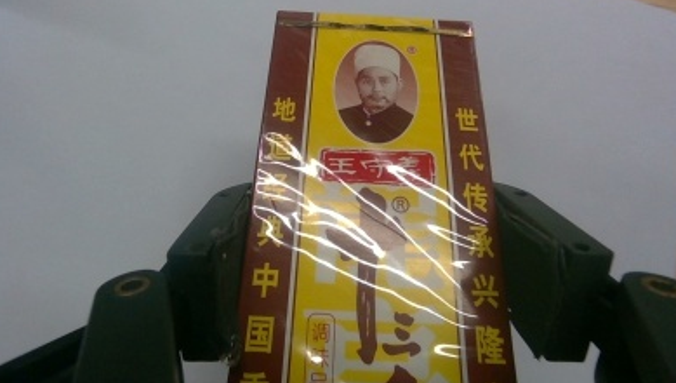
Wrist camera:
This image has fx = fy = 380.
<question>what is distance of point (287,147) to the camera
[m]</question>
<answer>0.092m.</answer>
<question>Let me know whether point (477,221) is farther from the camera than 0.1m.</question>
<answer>No.</answer>
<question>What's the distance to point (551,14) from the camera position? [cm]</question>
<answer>22.9cm.</answer>
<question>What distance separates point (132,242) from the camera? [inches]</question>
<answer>6.5in.</answer>
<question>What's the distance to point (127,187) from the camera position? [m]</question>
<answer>0.175m.</answer>
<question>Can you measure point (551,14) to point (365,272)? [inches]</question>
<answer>9.1in.</answer>
